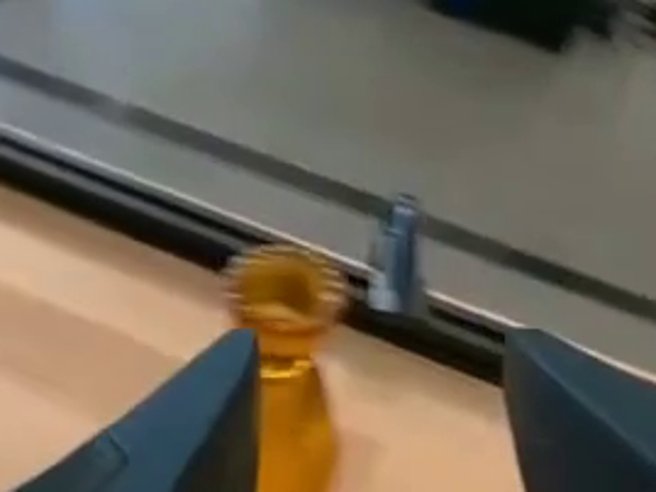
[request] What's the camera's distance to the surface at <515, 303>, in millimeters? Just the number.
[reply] 1640
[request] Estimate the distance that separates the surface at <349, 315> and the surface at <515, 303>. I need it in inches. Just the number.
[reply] 52.5
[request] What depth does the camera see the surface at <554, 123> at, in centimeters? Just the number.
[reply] 218.3
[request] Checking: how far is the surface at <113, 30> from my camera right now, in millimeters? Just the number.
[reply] 2126
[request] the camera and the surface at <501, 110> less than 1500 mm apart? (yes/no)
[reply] no
